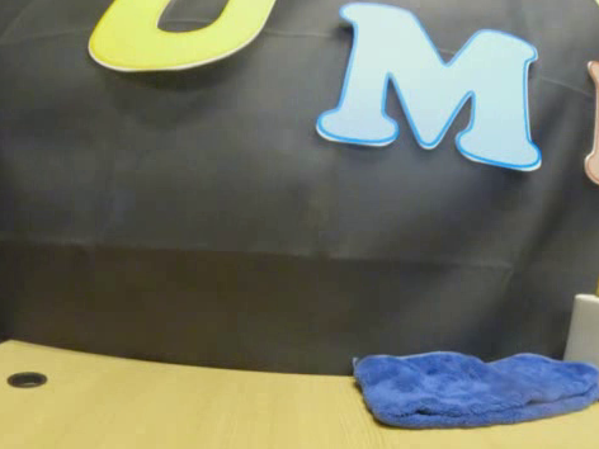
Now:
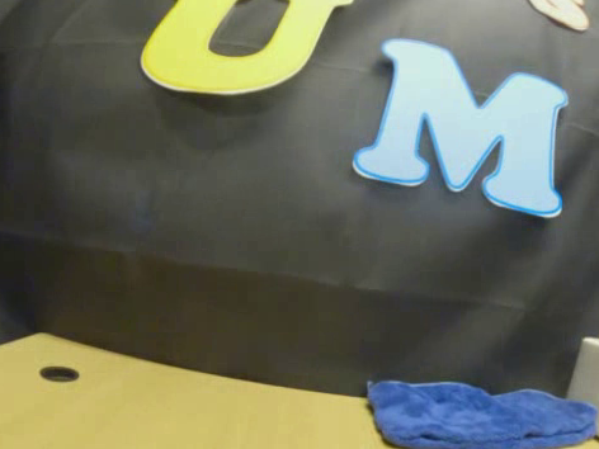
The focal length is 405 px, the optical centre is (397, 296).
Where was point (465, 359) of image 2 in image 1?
[451, 324]
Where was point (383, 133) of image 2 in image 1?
[347, 95]
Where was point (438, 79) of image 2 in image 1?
[401, 39]
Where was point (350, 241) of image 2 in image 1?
[320, 209]
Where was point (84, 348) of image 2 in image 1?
[53, 351]
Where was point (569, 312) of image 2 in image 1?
[557, 269]
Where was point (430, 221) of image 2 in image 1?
[404, 181]
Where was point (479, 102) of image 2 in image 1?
[445, 59]
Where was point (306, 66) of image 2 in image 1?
[261, 35]
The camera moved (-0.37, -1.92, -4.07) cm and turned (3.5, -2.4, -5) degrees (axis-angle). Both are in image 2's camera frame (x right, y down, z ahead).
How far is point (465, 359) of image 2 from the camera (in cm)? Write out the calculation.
Same point in image 1: (451, 324)
Lens distortion: too large to triangulate
Depth by eye ≈ 70.3 cm
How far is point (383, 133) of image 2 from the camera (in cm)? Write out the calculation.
Same point in image 1: (347, 95)
Lens distortion: too large to triangulate
Depth by eye ≈ 63.6 cm
